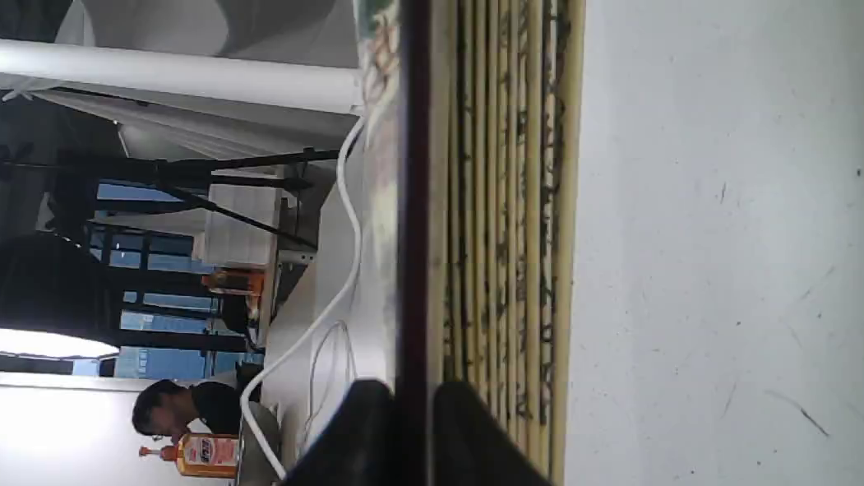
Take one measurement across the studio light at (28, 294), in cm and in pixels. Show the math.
Actual size ≈ 58.9 cm
Endpoints: (24, 357), (33, 233)
Size in the image = √((33 − 24)² + (357 − 233)²) = 124 px
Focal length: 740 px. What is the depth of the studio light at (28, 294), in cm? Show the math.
Distance from the camera = focal length × actual size ÷ size in the image = 740 × 58.9 ÷ 124 = 351.5 cm
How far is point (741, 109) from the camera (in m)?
0.203
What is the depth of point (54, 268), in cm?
353.0
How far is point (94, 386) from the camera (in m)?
3.600
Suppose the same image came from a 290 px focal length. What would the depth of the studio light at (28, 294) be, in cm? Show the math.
Distance from the camera = focal length × actual size ÷ size in the image = 290 × 58.9 ÷ 124 = 137.8 cm
